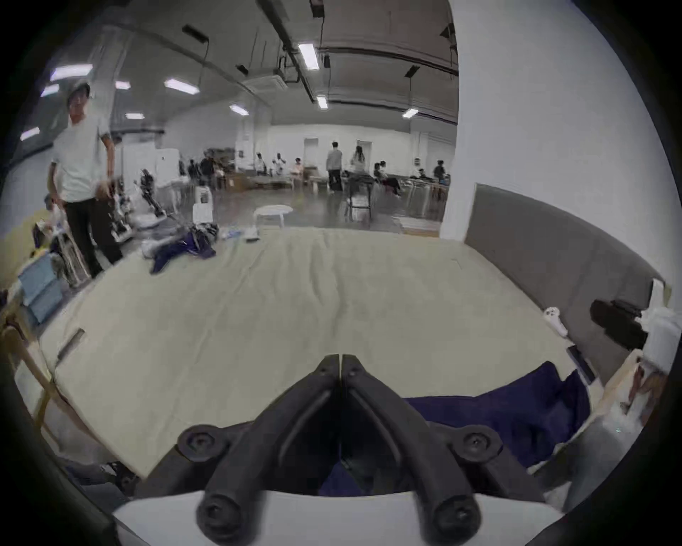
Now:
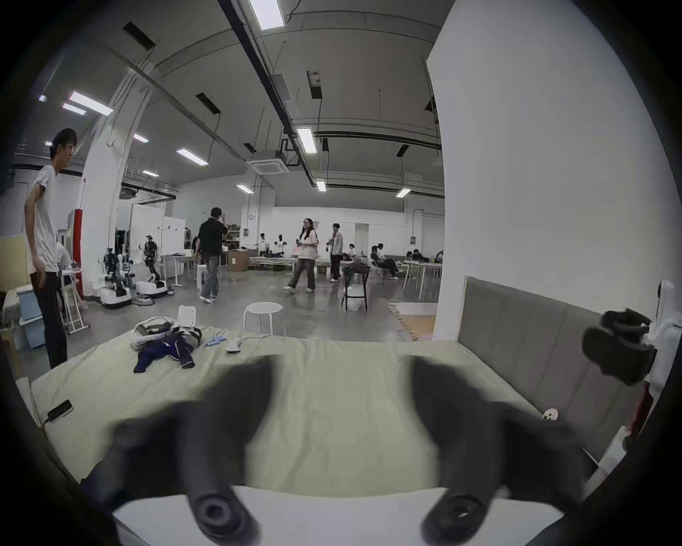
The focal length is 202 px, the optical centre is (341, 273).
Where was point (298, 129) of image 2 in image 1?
[299, 45]
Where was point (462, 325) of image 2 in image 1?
[470, 227]
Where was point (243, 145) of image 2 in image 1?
[236, 67]
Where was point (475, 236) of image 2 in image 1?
[486, 149]
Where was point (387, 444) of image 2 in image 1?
[416, 301]
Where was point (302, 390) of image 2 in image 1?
[328, 260]
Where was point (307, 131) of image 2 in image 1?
[308, 46]
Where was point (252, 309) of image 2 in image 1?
[262, 212]
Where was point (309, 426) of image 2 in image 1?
[341, 285]
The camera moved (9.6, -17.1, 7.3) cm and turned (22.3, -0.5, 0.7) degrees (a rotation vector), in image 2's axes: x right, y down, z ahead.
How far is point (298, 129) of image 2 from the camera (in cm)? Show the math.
Same point in image 1: (299, 45)
Lens distortion: too large to triangulate
Depth by eye ≈ 349.4 cm
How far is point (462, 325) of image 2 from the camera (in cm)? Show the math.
Same point in image 1: (470, 227)
Lens distortion: too large to triangulate
Depth by eye ≈ 101.2 cm
